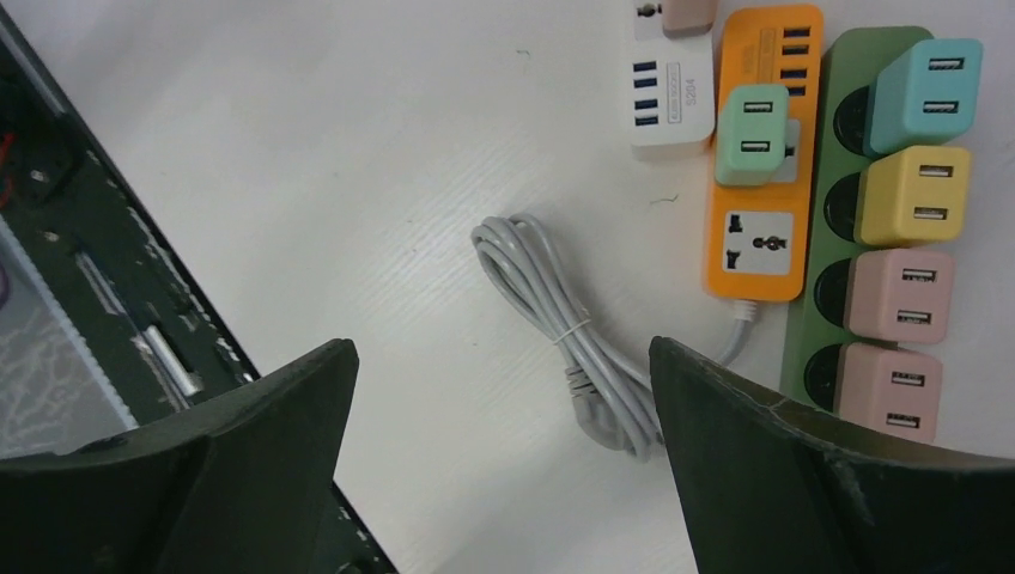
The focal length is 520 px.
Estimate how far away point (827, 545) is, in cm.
6.8
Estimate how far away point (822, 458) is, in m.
0.07
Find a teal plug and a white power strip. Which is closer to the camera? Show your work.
Teal plug: pixel (755, 113), depth: about 23.5 cm
White power strip: pixel (667, 77), depth: about 28.9 cm
Compare the depths: 23.5 < 28.9
Closer to the camera: teal plug
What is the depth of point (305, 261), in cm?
38.8
